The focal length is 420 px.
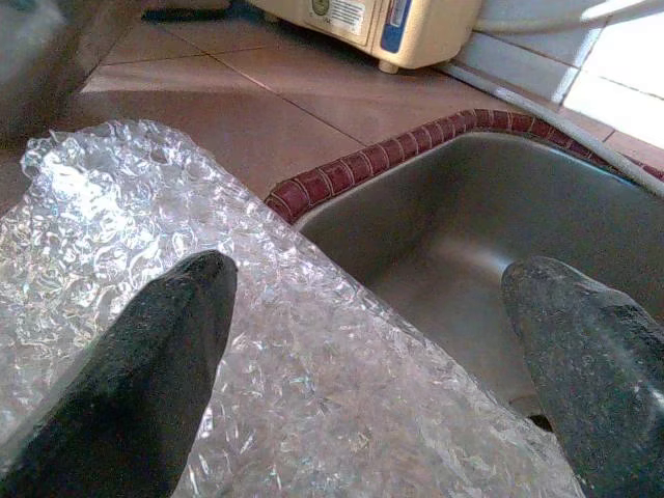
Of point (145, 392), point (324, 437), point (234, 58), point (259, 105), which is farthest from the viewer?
point (234, 58)

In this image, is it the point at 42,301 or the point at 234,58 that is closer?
the point at 42,301

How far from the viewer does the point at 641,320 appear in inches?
2.65

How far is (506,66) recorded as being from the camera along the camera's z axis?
0.436 metres

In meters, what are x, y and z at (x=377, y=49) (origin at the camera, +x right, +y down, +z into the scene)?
(0.039, -0.166, 0.350)

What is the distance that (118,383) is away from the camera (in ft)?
0.182

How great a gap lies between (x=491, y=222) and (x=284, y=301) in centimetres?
33.5

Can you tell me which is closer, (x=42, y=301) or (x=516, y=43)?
(x=42, y=301)

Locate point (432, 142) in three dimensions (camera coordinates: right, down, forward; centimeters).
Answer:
(7.7, -7.8, 31.7)

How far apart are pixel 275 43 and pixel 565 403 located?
1.297 feet

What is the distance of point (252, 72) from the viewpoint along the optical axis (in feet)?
1.090

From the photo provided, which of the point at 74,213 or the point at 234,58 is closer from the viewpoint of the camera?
the point at 74,213

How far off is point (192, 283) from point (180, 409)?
0.022 meters

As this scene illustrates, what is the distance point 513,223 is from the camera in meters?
0.395

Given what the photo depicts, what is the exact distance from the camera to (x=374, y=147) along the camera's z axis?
27.6 cm

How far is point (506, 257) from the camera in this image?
0.411m

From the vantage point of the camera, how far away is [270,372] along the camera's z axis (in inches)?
3.76

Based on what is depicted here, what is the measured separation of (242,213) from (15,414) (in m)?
0.076

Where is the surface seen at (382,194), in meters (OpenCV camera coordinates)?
(0.035, -0.035, 0.285)

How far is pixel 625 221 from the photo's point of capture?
341 millimetres

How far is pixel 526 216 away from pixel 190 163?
0.340 metres

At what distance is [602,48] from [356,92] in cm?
24.4

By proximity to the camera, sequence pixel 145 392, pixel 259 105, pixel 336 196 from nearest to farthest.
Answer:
1. pixel 145 392
2. pixel 336 196
3. pixel 259 105
